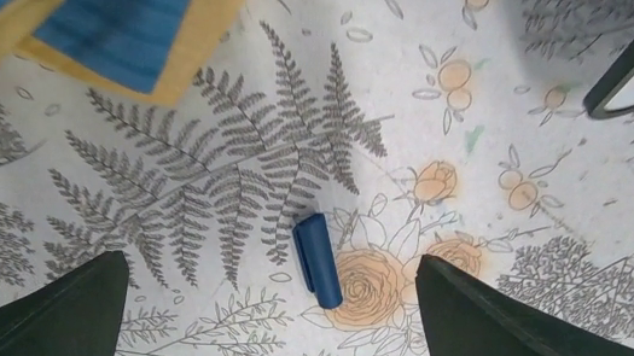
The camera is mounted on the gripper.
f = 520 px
from the fingertips, is the small blue cylindrical cap under 1.8 in away
Yes or no?
no
